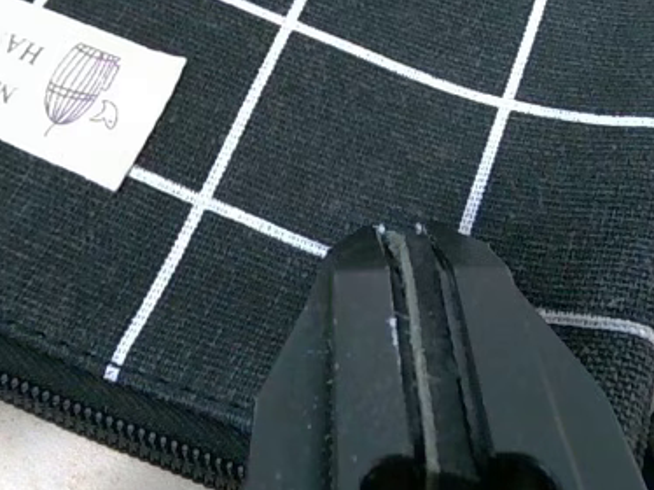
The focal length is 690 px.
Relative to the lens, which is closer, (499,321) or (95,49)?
(499,321)

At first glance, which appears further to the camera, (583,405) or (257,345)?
(257,345)

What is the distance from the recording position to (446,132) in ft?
0.362

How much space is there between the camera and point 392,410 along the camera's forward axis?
62 millimetres

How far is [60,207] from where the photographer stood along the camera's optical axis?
0.339ft

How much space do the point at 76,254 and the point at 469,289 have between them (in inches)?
2.24

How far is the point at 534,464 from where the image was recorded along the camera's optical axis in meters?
0.058

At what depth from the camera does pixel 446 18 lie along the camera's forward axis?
11.9 centimetres

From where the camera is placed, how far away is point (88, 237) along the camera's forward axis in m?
0.102

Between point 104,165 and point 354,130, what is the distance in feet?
0.130

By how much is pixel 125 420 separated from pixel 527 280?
0.059 m

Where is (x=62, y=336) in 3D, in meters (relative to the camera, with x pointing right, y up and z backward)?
(-0.036, -0.012, -0.096)

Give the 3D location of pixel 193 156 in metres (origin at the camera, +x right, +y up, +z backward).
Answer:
(-0.021, 0.014, -0.108)

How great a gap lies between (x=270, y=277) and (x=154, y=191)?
0.023 metres

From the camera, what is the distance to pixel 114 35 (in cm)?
11.6

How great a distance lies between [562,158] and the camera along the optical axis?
10.7 cm

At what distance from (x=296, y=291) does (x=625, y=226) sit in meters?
0.049

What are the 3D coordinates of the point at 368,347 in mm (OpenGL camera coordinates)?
(4, -10, -68)

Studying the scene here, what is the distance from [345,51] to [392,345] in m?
0.065

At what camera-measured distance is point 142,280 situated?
99 millimetres

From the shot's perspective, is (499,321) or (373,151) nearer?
(499,321)
